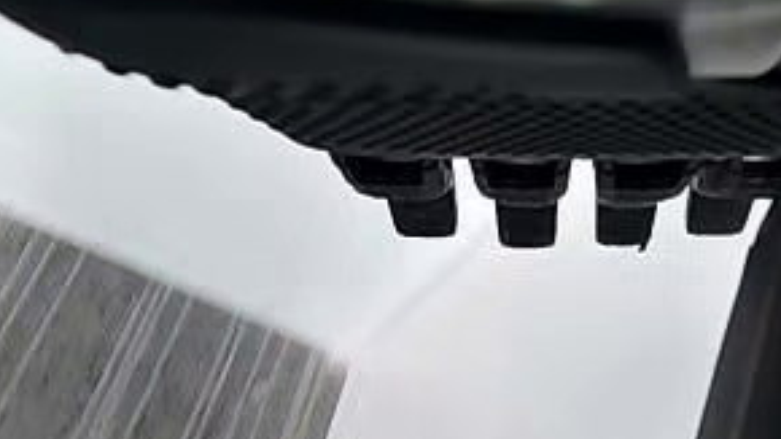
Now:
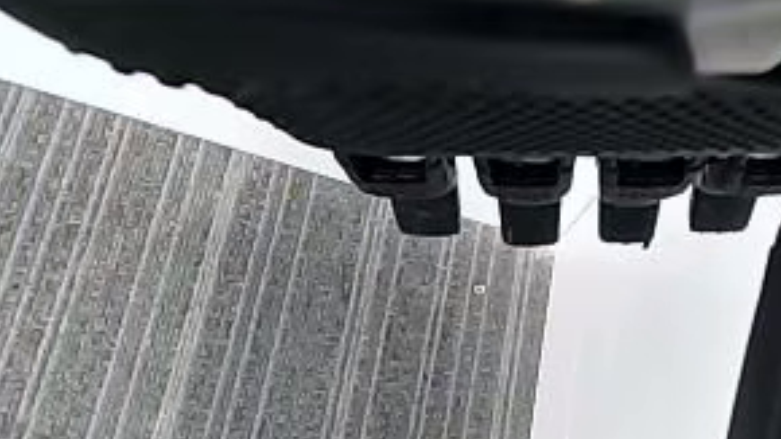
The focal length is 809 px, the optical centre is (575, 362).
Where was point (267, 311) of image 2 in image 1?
out of view
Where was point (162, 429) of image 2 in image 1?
out of view
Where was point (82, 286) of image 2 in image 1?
out of view
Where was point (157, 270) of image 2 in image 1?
out of view
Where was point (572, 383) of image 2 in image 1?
out of view
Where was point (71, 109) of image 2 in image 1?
out of view
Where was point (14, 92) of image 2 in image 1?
out of view
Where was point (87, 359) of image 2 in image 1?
out of view
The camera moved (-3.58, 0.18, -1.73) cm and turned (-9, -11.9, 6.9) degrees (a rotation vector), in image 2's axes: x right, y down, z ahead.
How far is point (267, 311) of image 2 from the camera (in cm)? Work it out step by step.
Match in image 1: out of view, so can't triangulate
Depth ≈ 65.1 cm
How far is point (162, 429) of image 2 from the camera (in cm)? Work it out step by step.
Match in image 1: out of view, so can't triangulate
Depth ≈ 60.0 cm
